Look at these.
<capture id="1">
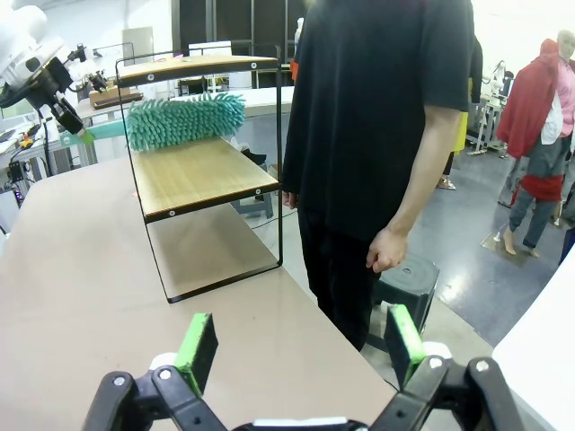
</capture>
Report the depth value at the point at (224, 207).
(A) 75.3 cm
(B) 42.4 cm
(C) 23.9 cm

(A) 75.3 cm

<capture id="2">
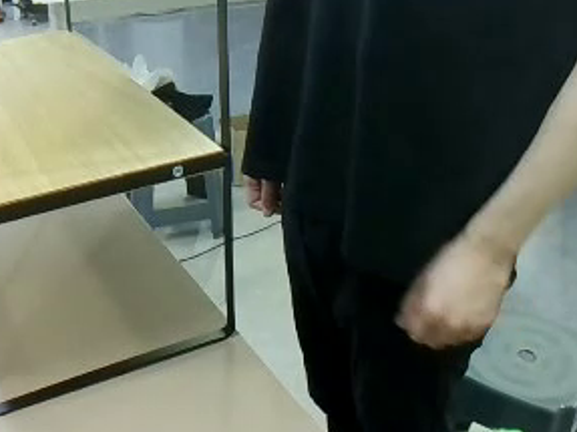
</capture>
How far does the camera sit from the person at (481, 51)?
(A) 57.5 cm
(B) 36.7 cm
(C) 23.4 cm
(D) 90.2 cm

(A) 57.5 cm

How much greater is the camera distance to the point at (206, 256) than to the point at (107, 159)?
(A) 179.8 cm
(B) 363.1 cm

(A) 179.8 cm

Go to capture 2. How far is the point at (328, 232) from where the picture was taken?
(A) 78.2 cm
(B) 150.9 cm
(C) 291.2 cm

(A) 78.2 cm

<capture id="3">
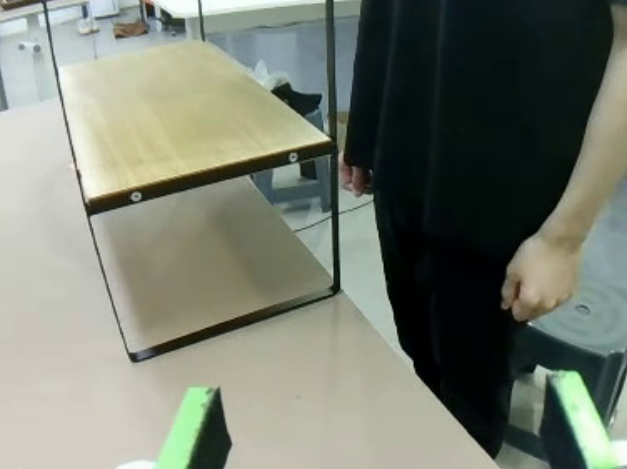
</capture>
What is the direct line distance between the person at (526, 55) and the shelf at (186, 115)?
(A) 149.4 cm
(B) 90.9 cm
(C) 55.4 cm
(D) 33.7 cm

(D) 33.7 cm

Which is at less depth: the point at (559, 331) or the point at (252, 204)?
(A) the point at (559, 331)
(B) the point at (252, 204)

(B) the point at (252, 204)

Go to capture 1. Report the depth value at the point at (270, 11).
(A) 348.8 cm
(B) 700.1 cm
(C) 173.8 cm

(B) 700.1 cm

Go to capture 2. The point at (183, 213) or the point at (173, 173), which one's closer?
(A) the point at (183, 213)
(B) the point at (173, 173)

(B) the point at (173, 173)

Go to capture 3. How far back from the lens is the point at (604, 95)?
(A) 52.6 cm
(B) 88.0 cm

(A) 52.6 cm

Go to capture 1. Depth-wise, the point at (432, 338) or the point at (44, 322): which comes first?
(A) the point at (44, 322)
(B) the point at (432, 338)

(A) the point at (44, 322)

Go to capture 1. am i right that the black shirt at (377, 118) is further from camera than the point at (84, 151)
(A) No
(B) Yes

(A) No

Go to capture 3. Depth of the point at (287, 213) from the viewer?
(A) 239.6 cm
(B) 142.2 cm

(A) 239.6 cm

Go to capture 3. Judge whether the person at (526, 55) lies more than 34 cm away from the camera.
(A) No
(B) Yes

(B) Yes

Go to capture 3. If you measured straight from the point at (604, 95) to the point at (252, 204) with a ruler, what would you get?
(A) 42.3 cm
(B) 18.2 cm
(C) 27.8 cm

(A) 42.3 cm

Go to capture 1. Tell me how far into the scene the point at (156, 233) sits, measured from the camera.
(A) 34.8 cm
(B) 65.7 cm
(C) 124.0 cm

(B) 65.7 cm

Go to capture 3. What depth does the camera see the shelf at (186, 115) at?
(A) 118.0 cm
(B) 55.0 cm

(B) 55.0 cm

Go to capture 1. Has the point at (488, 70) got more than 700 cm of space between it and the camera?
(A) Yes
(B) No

(B) No

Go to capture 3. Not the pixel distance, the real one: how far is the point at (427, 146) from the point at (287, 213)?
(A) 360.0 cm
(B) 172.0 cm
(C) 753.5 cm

(B) 172.0 cm

